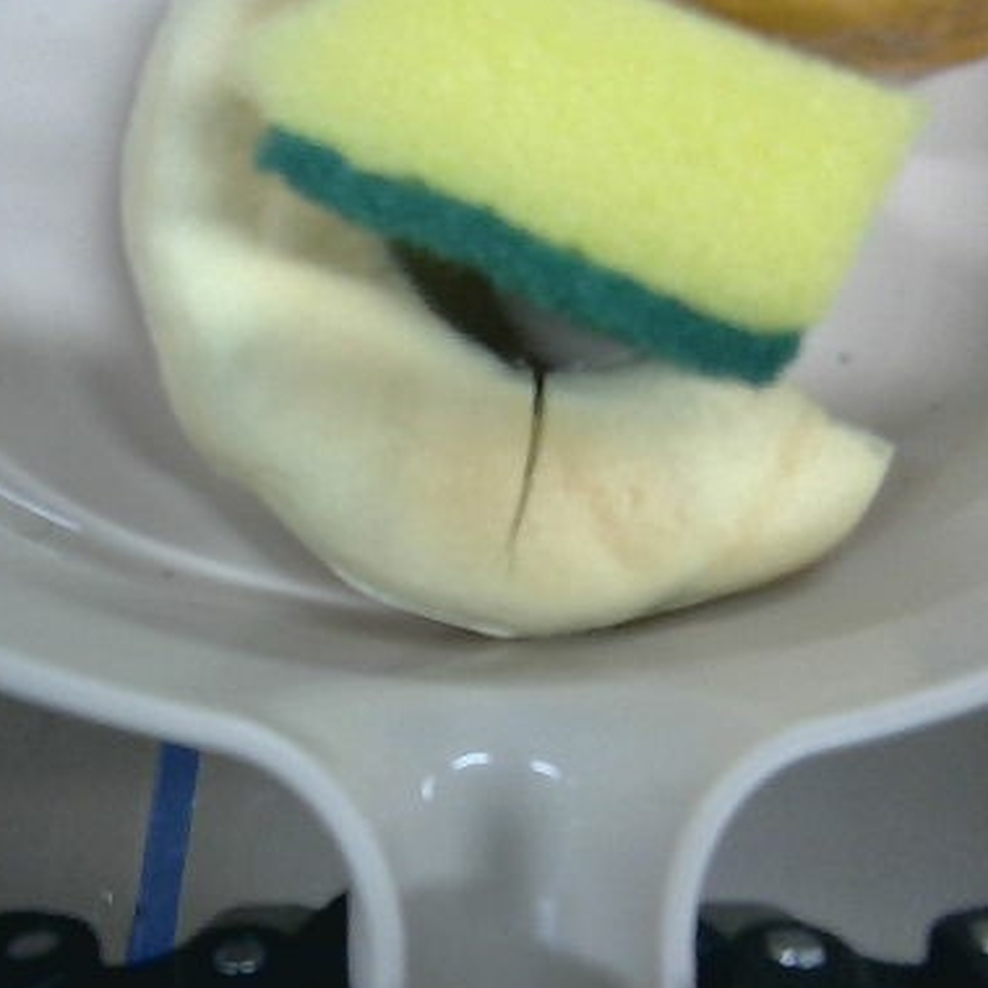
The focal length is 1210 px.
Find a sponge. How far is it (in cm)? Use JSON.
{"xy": [593, 157], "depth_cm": 12.9}
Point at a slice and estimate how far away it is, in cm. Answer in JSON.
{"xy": [514, 473], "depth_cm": 14.8}
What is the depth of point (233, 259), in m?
0.149
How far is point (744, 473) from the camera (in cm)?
15.0
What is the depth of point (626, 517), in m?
0.149
